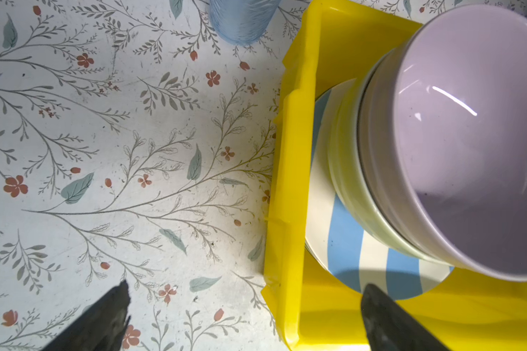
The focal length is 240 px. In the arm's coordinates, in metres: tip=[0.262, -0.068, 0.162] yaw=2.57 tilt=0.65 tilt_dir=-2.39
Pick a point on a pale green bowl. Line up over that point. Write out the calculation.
Pale green bowl: at (349, 178)
Going straight down, the gripper lands at: (212, 242)
Offset right in the image ≈ 0.082 m
Offset up in the image ≈ 0.052 m
Image right, in the arm's axes = (cos(yaw), sin(yaw)) = (cos(2.57), sin(2.57)) = (-0.841, 0.541)
Image up, in the arm's axes = (-sin(yaw), cos(yaw)) = (-0.541, -0.841)
Move = offset right × image right + offset up × image up = 0.082 × (-0.841, 0.541) + 0.052 × (-0.541, -0.841) = (-0.097, 0.001) m
Target = tip + move = (0.262, -0.068) + (-0.097, 0.001) = (0.165, -0.067) m
Length of the move = √((-0.097)² + 0.001²) = 0.097 m
Lined up before moving (within 0.02 m)? 0.097 ≥ 0.02, so no
